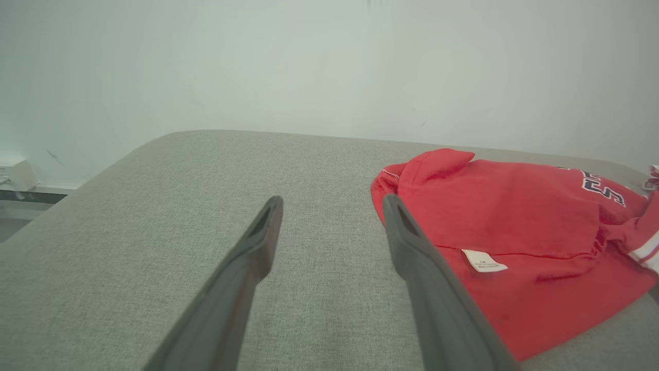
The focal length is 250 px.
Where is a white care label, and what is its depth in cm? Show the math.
Position in the image: (479, 258)
Opposite edges: (468, 259), (506, 265)
Apparent span = sqrt((506 - 468)^2 + (265 - 259)^2) = 38 px
Actual span: about 3.2 cm
Depth = focal length * actual span / apparent span = 250 * 3.2 / 38 = 21.1 cm
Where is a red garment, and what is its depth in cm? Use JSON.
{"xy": [559, 223], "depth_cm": 25.3}
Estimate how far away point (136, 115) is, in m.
0.619
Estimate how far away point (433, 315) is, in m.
0.064
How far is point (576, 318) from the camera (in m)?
0.199
